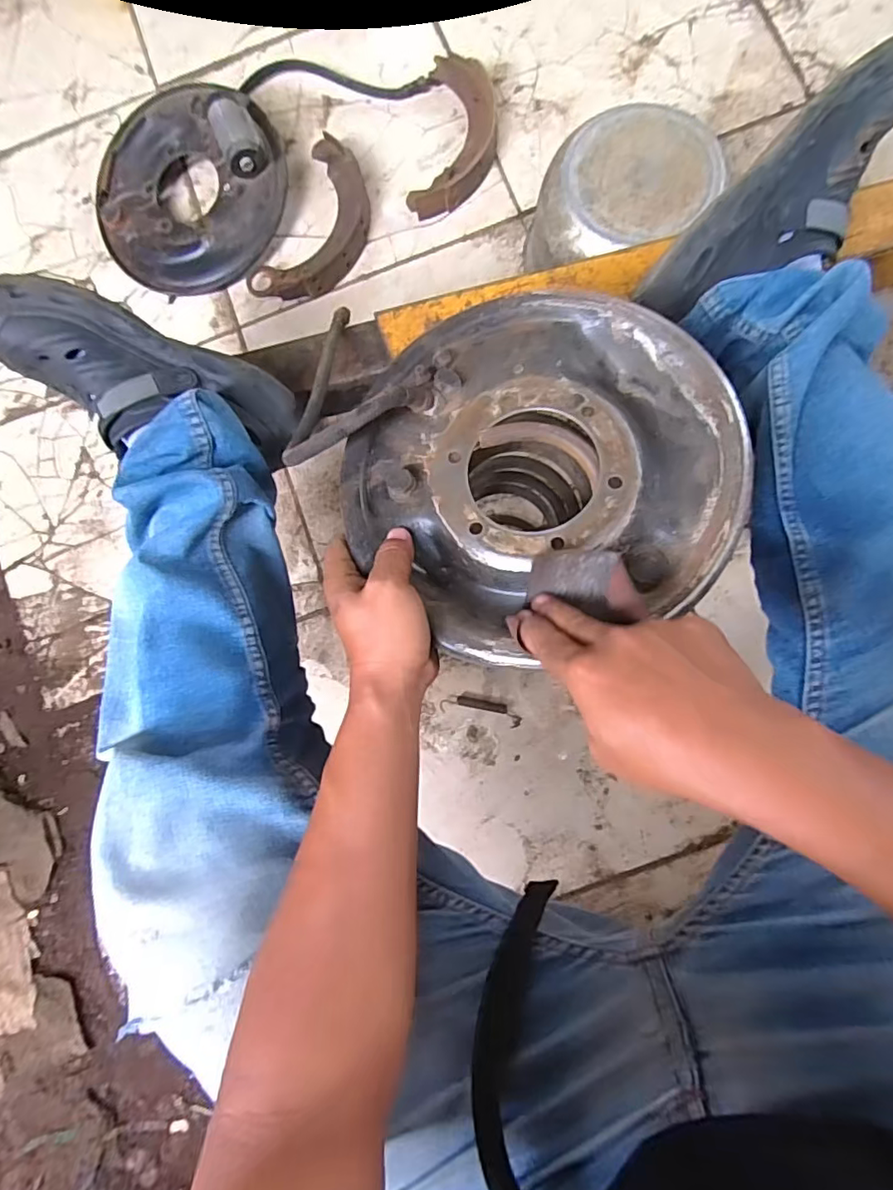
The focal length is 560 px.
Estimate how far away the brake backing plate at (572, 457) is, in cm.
38.4
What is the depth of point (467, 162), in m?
0.72
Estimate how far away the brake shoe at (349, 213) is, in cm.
73.8
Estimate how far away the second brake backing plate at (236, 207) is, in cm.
73.6
